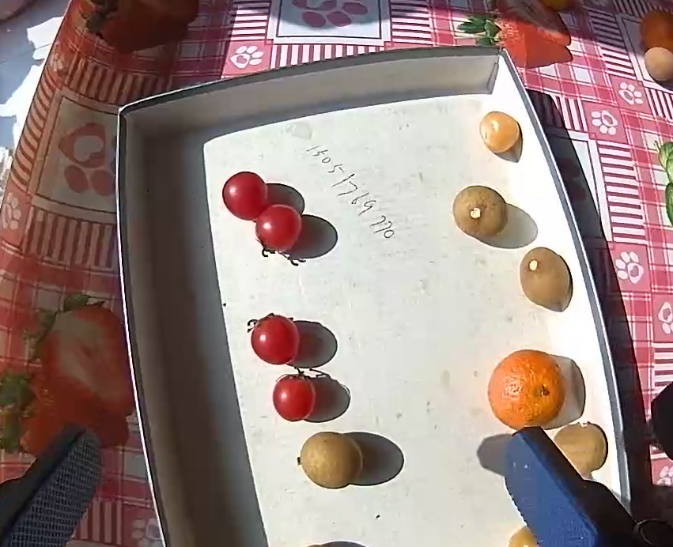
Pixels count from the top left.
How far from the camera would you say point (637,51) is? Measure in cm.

28.2cm or so.

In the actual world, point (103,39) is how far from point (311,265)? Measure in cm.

About 19.3cm, straight-line.

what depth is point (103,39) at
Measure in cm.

It's 25.3cm away.

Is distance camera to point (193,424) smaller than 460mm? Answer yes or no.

yes

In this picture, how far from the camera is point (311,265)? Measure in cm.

Around 23.6cm.

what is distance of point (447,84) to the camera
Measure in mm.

Close to 259mm.

